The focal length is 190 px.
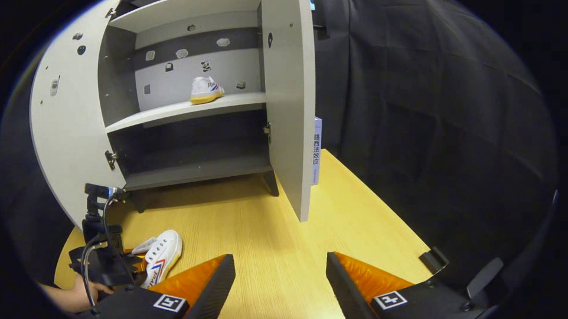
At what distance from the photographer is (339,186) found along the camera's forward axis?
622mm

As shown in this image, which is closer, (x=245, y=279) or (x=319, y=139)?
(x=245, y=279)

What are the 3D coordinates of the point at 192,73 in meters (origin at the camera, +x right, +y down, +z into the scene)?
(-0.336, -0.377, 0.582)

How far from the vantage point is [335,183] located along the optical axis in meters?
0.64

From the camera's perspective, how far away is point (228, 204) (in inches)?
21.38

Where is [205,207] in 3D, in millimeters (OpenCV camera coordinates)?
(-242, 165, 530)

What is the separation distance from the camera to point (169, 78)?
1.848ft

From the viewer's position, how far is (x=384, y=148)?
89.6 centimetres

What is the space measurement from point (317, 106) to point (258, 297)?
1.00 metres

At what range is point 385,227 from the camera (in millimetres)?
425

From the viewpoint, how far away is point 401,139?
785 mm

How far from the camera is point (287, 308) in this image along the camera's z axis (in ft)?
0.80

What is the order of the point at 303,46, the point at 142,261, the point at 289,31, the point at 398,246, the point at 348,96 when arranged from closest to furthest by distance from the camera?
the point at 303,46
the point at 289,31
the point at 142,261
the point at 398,246
the point at 348,96

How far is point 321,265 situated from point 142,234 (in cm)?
49.6

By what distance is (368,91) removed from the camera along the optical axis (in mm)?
893

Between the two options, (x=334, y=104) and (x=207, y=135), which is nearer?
(x=207, y=135)

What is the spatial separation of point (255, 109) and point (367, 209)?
22.94 inches

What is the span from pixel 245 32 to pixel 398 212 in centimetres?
118.6

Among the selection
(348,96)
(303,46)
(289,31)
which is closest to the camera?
(303,46)

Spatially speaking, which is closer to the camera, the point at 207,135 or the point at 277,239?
the point at 277,239

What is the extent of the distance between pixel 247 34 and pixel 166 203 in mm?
757

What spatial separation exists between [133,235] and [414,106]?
120.4 cm

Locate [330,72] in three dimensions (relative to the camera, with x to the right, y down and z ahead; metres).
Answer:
(0.261, -0.557, 0.937)
